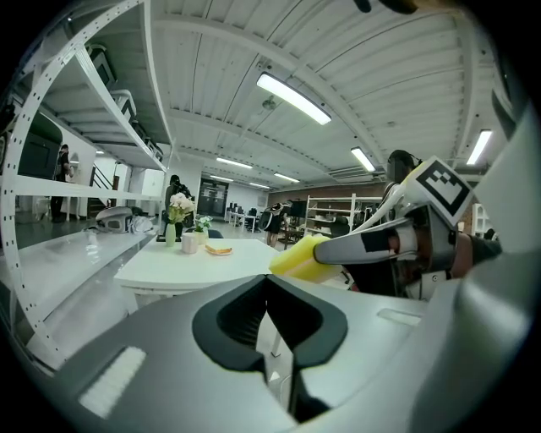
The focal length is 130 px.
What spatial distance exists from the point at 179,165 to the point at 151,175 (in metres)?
1.18

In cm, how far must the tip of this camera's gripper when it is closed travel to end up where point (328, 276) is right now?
8.5

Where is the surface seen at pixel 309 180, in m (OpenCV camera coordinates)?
(1.686, -1.352, 4.913)

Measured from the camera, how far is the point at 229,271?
0.49 metres

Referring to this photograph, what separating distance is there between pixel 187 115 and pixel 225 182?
295.0 centimetres

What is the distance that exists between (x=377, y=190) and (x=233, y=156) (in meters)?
4.98

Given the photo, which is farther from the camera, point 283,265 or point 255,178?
point 255,178

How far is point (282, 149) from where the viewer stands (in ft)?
10.41

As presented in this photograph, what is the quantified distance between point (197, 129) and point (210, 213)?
2969 mm

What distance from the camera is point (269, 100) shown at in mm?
1421

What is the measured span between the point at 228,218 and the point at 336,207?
411.1 cm

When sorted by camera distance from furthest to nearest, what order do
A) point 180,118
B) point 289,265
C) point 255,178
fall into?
point 255,178 > point 180,118 > point 289,265

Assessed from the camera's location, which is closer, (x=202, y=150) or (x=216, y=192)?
(x=202, y=150)

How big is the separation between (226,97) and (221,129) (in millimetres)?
776

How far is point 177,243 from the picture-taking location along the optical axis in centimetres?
66.9

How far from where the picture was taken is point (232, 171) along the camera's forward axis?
15.242 ft

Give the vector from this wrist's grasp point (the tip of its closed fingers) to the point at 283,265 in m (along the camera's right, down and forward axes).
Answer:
(0.013, 0.015, 0.050)

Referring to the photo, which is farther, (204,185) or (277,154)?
(204,185)

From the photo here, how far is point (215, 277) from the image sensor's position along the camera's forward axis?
417 millimetres

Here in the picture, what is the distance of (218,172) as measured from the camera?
4.54m

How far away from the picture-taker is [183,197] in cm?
59.8

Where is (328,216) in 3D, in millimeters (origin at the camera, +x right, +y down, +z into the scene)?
(2196, 103, 4381)

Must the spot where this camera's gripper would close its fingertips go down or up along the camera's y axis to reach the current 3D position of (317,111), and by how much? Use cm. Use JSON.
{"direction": "up", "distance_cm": 148.9}

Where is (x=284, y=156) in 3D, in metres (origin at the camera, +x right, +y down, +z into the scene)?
(0.521, -1.802, 3.802)

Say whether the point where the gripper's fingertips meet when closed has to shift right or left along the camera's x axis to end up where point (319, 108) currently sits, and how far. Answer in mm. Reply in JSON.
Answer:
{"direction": "right", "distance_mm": 693}

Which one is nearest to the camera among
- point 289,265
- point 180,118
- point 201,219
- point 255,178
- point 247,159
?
point 289,265

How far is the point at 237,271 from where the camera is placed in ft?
1.61
